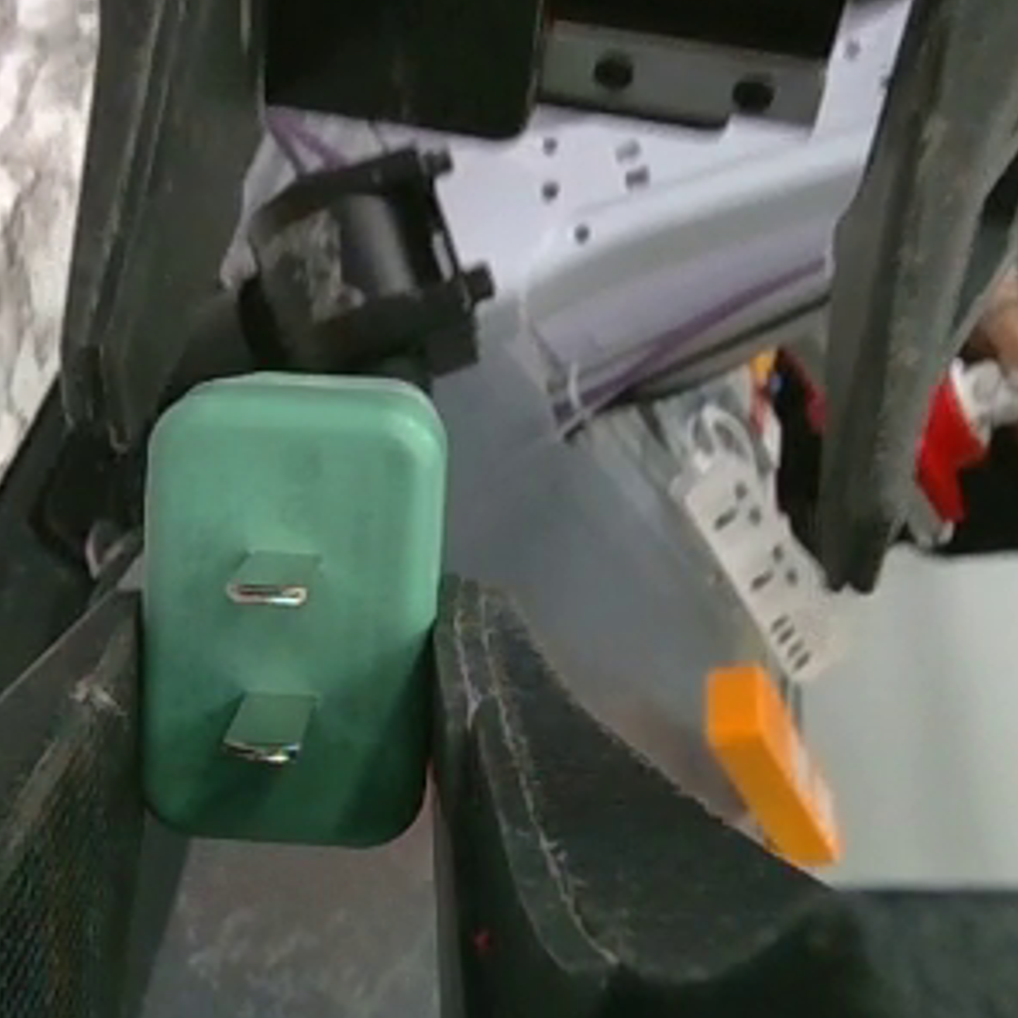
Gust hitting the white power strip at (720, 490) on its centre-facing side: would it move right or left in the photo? Right
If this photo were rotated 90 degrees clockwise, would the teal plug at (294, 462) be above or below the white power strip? Above
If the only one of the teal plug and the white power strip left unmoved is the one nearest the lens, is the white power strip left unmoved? No
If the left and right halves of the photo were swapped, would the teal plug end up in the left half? No
